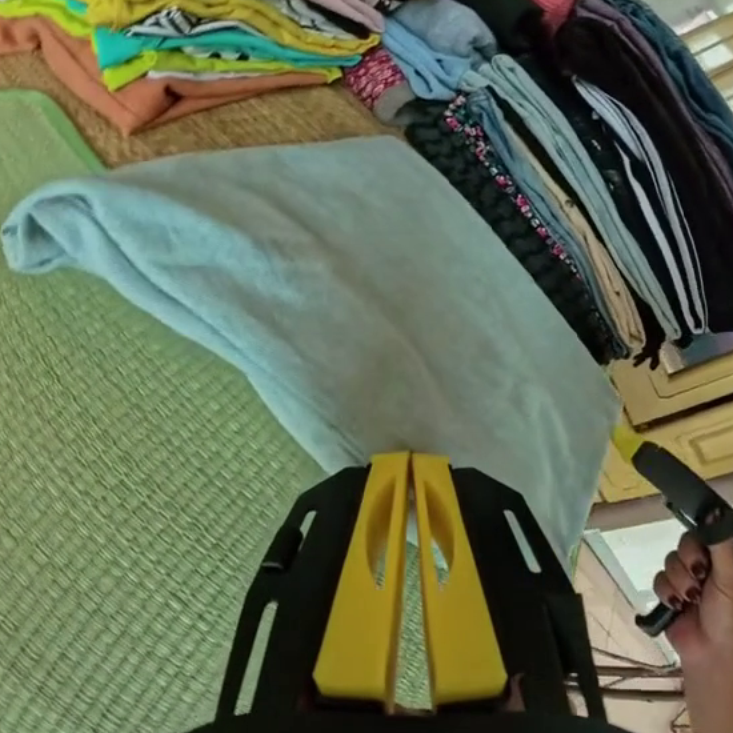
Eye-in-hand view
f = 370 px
- closer one (the spot at pixel (699, 411), the spot at pixel (584, 241)): spot at pixel (584, 241)
- closer one (the spot at pixel (97, 615), the spot at pixel (609, 575)): spot at pixel (97, 615)
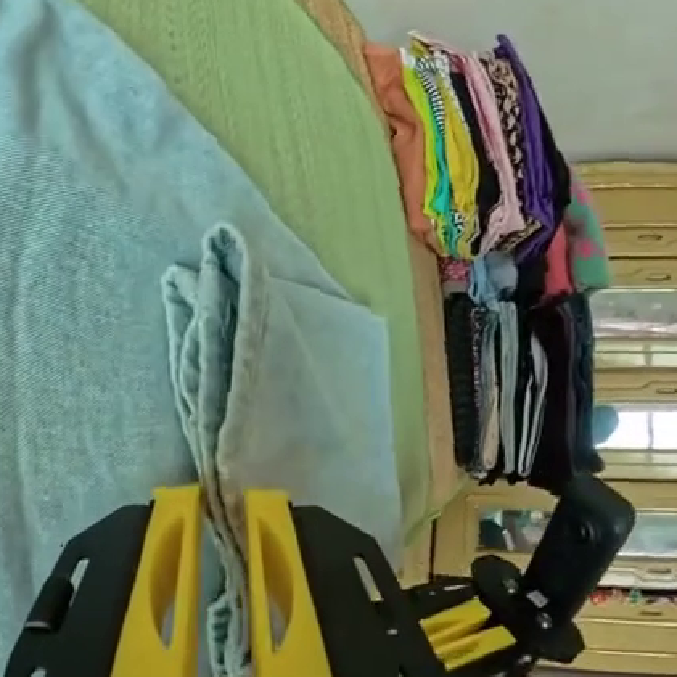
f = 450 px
- closer one (the spot at pixel (245, 206), the spot at pixel (484, 394)): spot at pixel (245, 206)
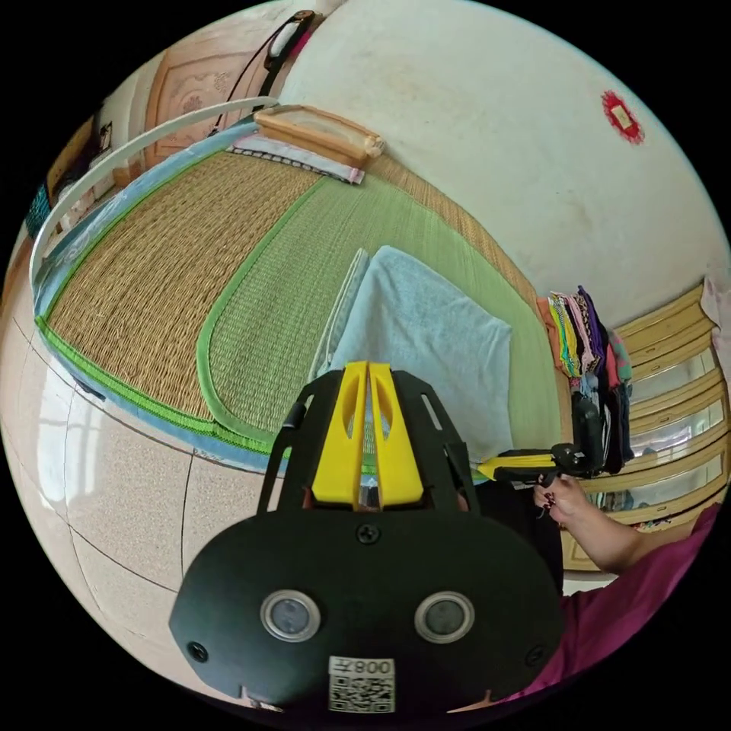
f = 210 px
- closer one (the spot at pixel (316, 199), the spot at pixel (446, 265)): spot at pixel (316, 199)
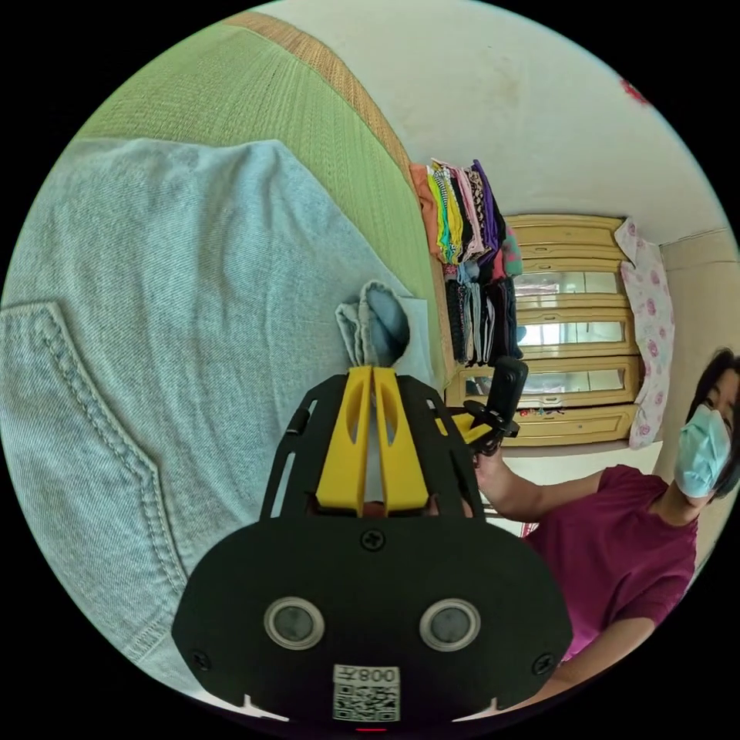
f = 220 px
- closer one (the spot at pixel (284, 556), the spot at pixel (451, 239)): spot at pixel (284, 556)
